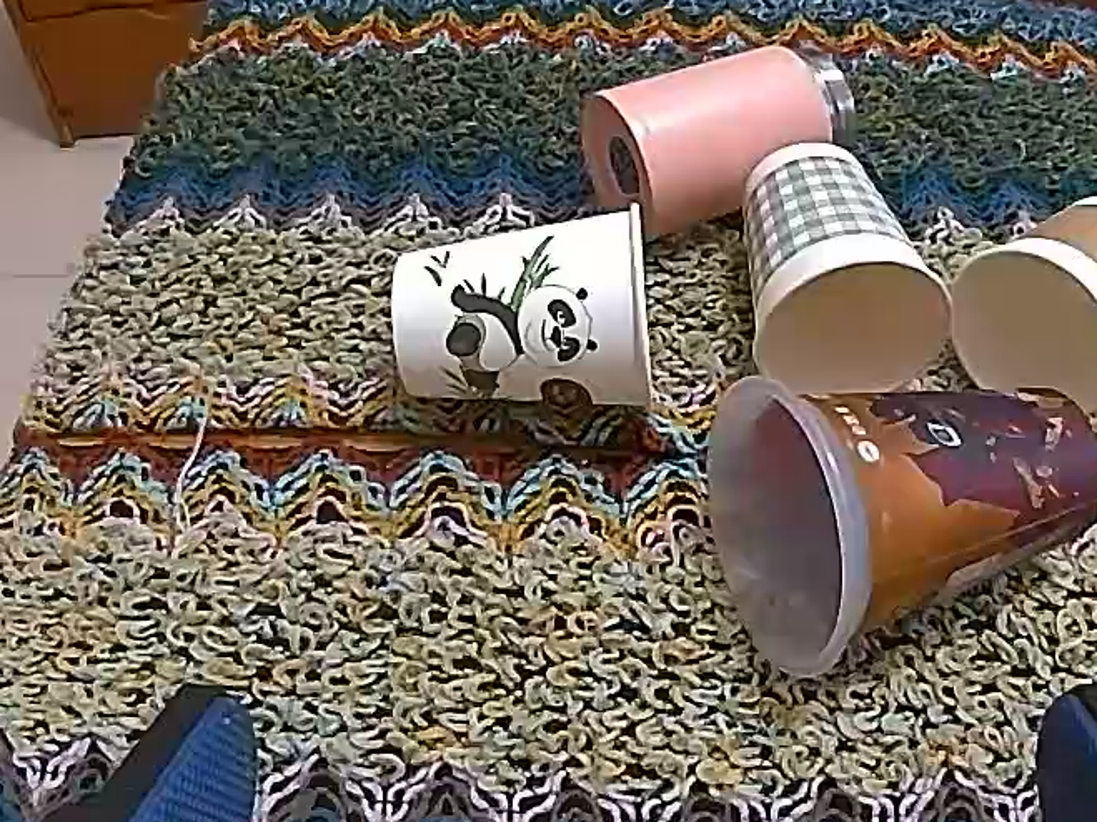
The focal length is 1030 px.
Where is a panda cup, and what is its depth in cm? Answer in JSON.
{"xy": [526, 313], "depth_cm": 33.7}
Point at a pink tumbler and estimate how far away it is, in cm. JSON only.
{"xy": [714, 130], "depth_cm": 39.9}
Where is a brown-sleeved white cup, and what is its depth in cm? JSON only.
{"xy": [1056, 298], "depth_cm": 34.9}
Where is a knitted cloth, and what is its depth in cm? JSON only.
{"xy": [466, 797], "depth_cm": 30.1}
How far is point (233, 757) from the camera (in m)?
0.11
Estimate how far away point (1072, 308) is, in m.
0.35
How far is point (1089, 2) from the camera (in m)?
1.37
